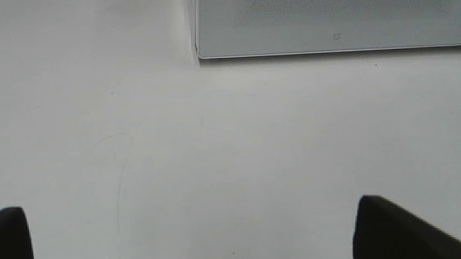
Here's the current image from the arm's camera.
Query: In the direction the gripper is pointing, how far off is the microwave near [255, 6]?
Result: 404mm
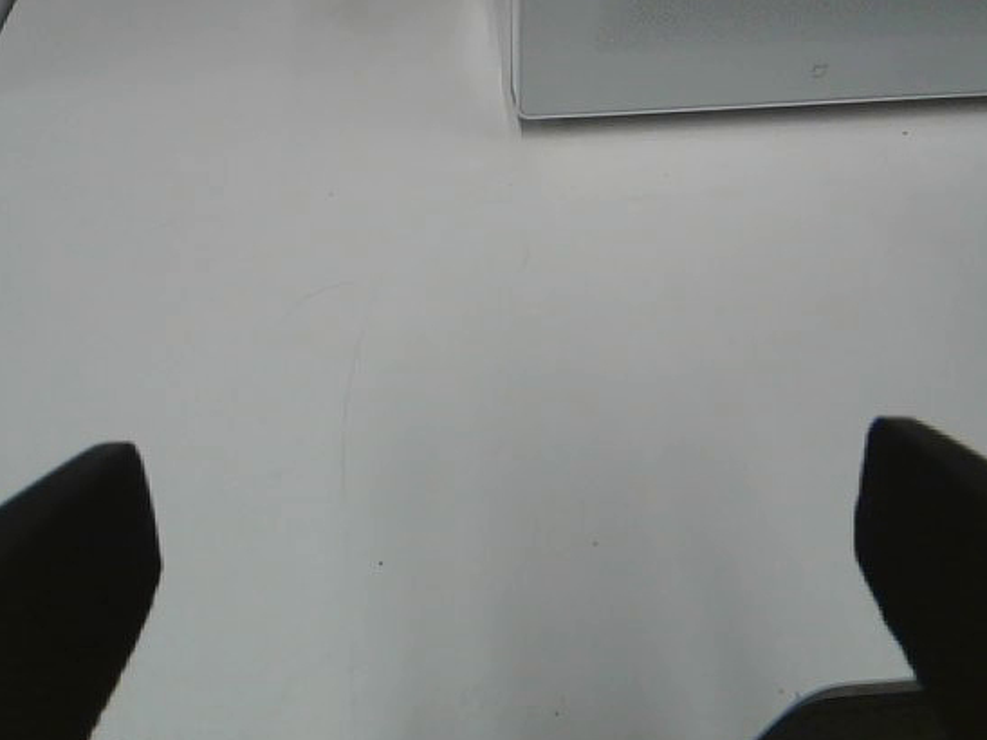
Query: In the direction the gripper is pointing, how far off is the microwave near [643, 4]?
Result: 403mm
